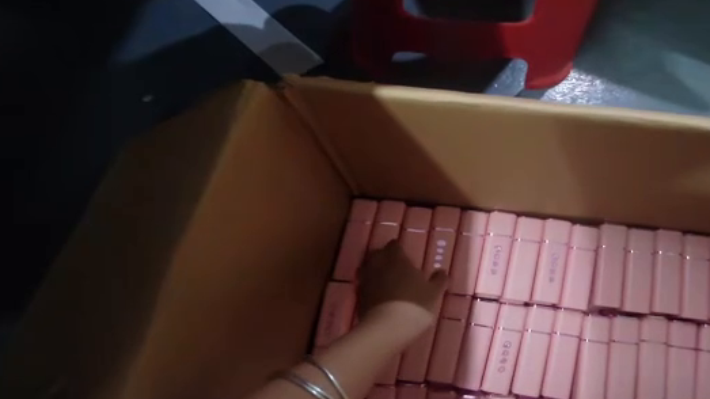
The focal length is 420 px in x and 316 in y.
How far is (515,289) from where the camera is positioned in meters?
0.410

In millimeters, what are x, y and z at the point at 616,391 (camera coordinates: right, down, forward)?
(266, 263, 374)

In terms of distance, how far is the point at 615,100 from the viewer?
2.186ft

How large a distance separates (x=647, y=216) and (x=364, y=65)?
0.563 m

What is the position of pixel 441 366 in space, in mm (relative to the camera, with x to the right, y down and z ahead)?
(89, 231, 419)

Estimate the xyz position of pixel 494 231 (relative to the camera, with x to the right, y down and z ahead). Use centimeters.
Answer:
(15.0, 4.5, 43.4)

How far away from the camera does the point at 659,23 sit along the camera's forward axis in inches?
27.70

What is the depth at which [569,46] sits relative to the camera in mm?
640

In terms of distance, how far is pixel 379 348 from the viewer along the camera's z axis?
28.0 centimetres

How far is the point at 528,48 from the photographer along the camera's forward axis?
2.048 ft

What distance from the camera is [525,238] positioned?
42.5 cm

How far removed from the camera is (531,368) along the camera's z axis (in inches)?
15.76

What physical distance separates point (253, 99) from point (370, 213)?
0.795ft

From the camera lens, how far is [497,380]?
40.2 centimetres

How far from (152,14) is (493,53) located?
62.0 cm
